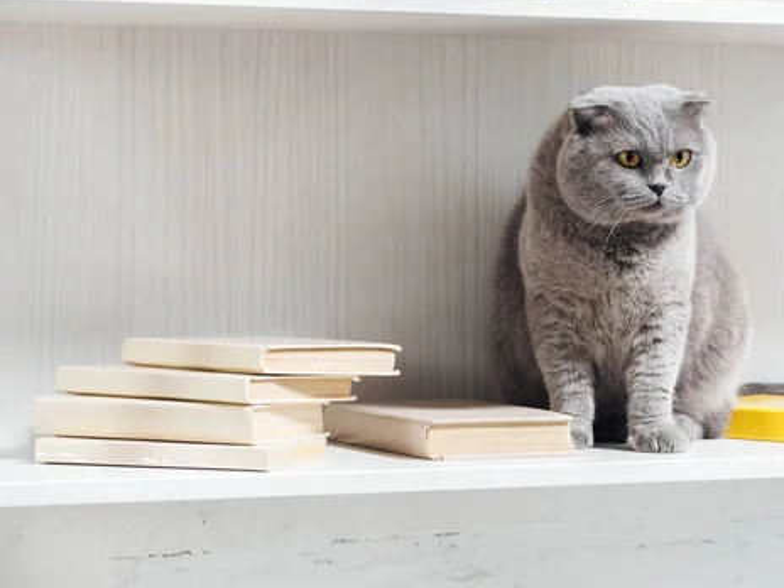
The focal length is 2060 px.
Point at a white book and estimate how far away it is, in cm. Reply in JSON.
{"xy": [201, 386], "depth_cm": 163.6}
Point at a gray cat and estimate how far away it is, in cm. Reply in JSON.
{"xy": [626, 277], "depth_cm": 173.3}
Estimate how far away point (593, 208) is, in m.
1.711
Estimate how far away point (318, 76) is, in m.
1.892
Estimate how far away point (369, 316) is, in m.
1.909
